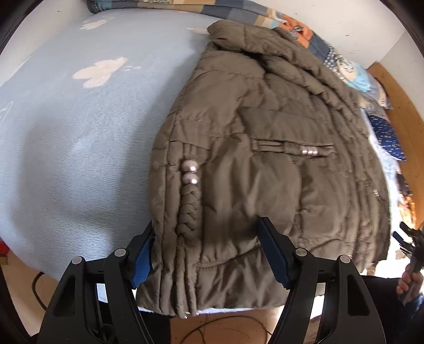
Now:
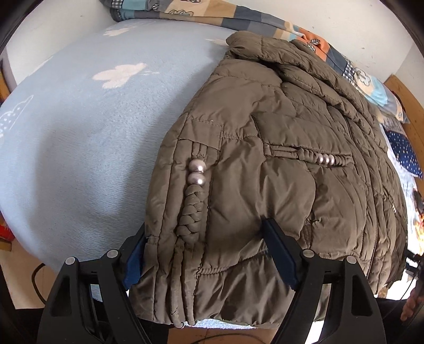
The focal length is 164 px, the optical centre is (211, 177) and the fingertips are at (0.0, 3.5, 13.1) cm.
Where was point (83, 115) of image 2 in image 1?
[67, 118]
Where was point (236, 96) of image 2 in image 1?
[221, 92]
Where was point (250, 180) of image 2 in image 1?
[240, 176]
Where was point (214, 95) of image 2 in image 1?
[200, 93]
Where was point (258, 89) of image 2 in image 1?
[242, 83]
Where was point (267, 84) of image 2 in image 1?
[250, 77]
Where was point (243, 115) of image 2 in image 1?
[229, 112]
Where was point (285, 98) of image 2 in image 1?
[269, 91]
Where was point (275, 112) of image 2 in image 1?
[259, 107]
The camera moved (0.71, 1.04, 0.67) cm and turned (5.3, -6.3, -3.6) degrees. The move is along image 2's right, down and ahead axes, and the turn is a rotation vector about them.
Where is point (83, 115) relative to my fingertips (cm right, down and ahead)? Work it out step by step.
Same point in image 1: (67, 118)
Lens distortion: too large to triangulate
Depth by eye ≈ 14.7 cm
Right of the camera ≈ -16.0 cm
Down from the camera ≈ -7.7 cm
Offset = (right, down, depth) - fingertips = (-16.0, -7.7, 14.7) - (0.0, 3.5, 13.1) = (-16.0, -11.2, 1.6) cm
If I closed now, would that point be between the fingertips? no
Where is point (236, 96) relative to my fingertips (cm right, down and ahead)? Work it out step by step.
Same point in image 1: (221, 92)
Lens distortion: significant, but it mostly cancels in the depth
Corrected for the turn = (221, 92) rotated by (-5.3, 6.3, 3.6) degrees = (243, 111)
Disparity in y = 111 - 96 = 15 px
Pixels from centre = 111 - 177 = -66 px
Depth = (focal length * move down - pixels from centre * move ahead) / disparity = (164 * 1.04 - (-66) * 0.67) / 15 = (170.56 - (-44.22)) / 15 = 214.78 / 15 = 14.3 cm
Right of the camera ≈ 2.4 cm
Down from the camera ≈ -7.8 cm
Offset = (right, down, depth) - fingertips = (2.4, -7.8, 14.3) - (0.0, 3.5, 13.1) = (2.4, -11.3, 1.2) cm
If I closed now, would that point be between the fingertips? no
